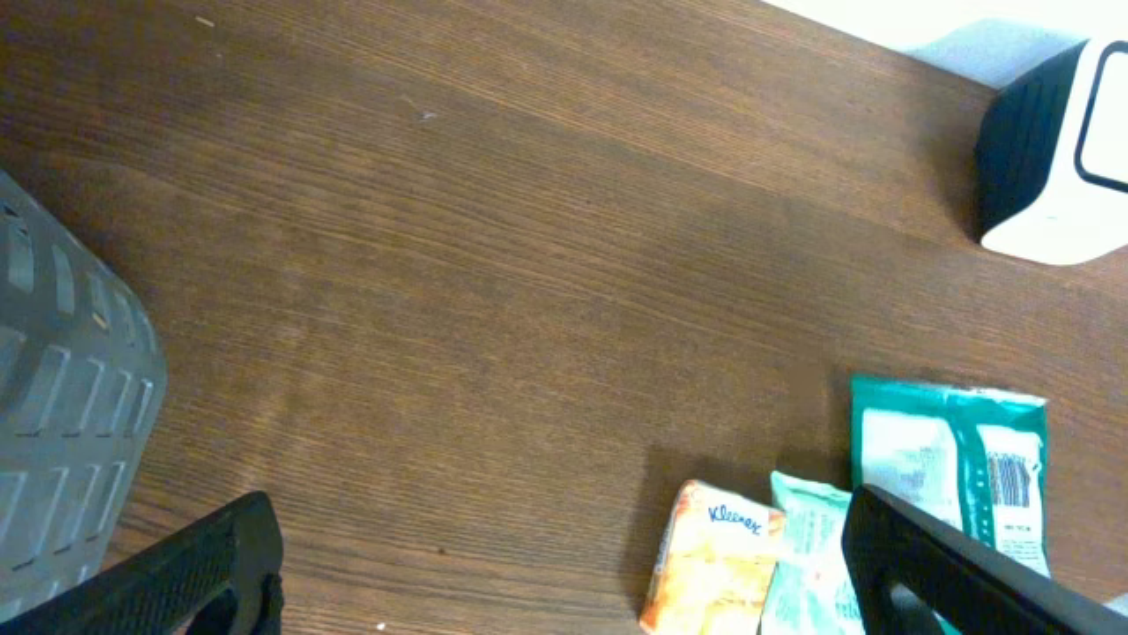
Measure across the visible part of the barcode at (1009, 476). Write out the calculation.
Actual size ≈ 2.9 cm
Edges: (1009, 455), (1009, 505)
Size in pixels = 505 − 455 = 50 px
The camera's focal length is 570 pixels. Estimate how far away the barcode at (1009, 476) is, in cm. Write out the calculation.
Distance = focal length × actual size / size in pixels = 570 × 2.9 / 50 = 33.1 cm
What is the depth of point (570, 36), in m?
0.363
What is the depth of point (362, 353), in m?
0.290
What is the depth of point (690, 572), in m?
0.279
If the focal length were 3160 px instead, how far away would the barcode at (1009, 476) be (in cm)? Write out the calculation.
Distance = focal length × actual size / size in pixels = 3160 × 2.9 / 50 = 183.3 cm
